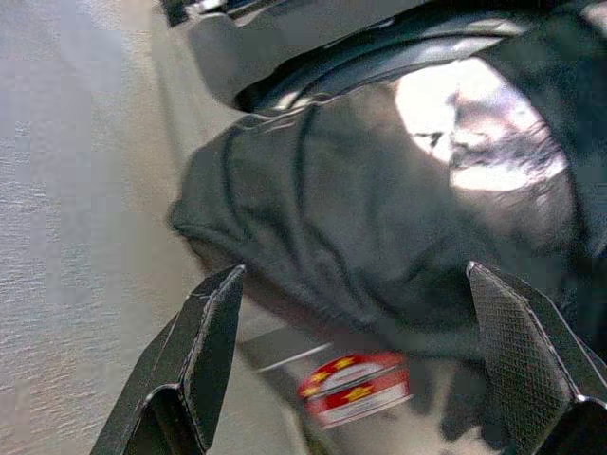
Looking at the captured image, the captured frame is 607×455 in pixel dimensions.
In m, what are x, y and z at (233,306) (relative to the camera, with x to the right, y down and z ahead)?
(-0.019, 0.022, 0.100)

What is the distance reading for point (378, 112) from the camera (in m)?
0.227

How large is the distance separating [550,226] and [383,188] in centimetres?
9.3

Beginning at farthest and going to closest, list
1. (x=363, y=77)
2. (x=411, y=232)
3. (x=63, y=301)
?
1. (x=363, y=77)
2. (x=63, y=301)
3. (x=411, y=232)

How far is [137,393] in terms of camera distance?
0.215ft

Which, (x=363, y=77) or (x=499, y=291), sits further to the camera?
(x=363, y=77)

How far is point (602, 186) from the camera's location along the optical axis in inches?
7.96

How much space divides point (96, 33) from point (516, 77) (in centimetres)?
59.7

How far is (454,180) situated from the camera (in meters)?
0.201

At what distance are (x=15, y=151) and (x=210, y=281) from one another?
1.059 ft

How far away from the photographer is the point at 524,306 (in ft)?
0.268

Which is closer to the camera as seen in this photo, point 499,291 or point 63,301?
point 499,291

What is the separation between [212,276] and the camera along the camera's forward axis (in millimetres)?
101

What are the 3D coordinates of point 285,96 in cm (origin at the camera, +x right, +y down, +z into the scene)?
(-2.7, -17.2, 51.9)

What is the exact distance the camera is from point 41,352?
0.776 ft

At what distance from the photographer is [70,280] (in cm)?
30.2

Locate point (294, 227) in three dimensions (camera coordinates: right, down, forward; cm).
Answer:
(-0.5, 0.2, 19.4)

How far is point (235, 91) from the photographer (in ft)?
1.465

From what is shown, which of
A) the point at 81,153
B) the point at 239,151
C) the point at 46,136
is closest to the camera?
the point at 239,151

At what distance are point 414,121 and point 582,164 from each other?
91 mm

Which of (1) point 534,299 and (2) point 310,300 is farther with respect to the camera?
(2) point 310,300

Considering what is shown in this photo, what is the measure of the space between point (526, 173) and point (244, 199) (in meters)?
0.151

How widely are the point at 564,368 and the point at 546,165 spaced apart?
16.8 centimetres
